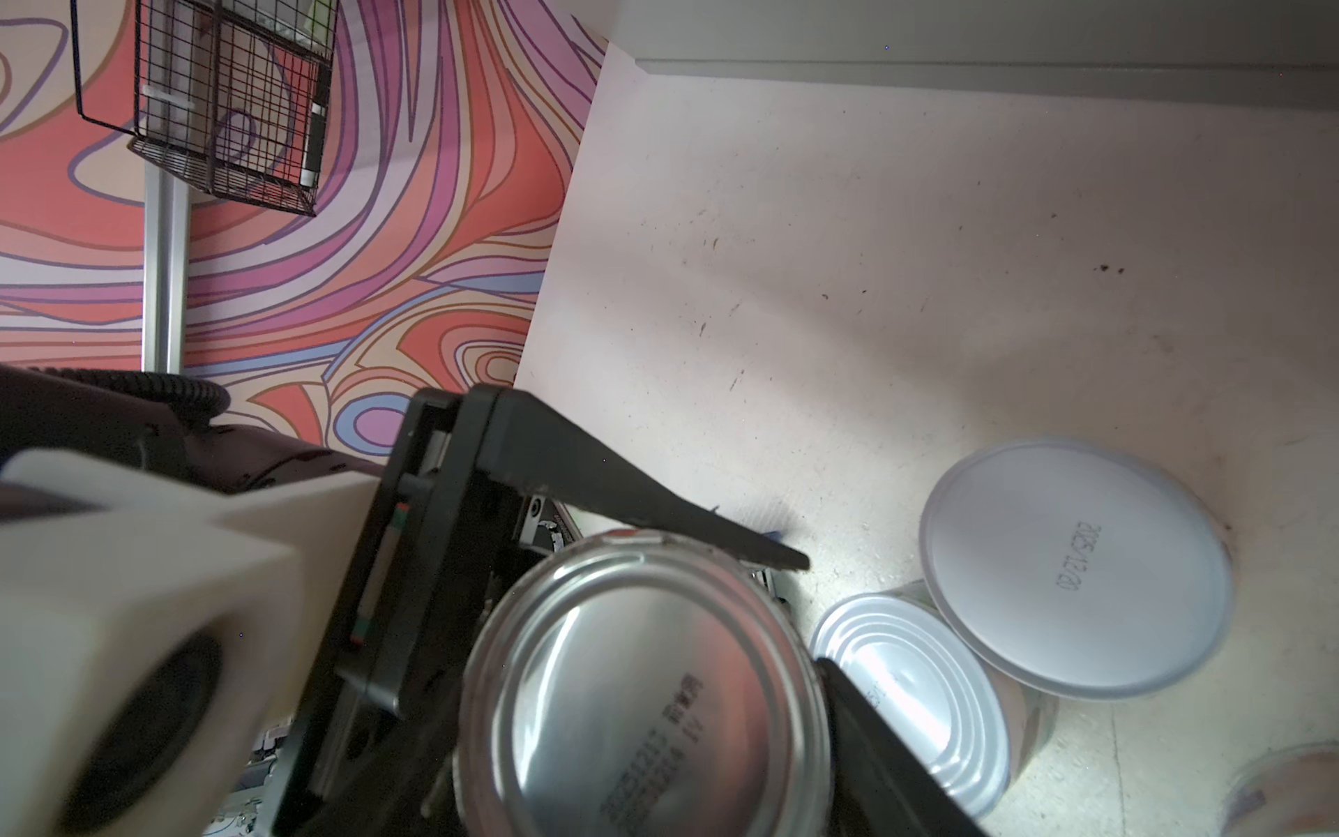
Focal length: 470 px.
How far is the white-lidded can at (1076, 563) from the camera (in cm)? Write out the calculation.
Physical size ~ 7.3 cm
Opposite edges: (1041, 689), (1109, 451)
Size in pixels = sqrt((1109 - 1041)**2 + (689 - 451)**2) = 248 px
Distance = focal length * physical size / size in pixels = 470 * 7.3 / 248 = 13.8 cm
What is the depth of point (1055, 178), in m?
0.205
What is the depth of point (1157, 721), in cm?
16.7
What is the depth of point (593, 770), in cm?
7.0
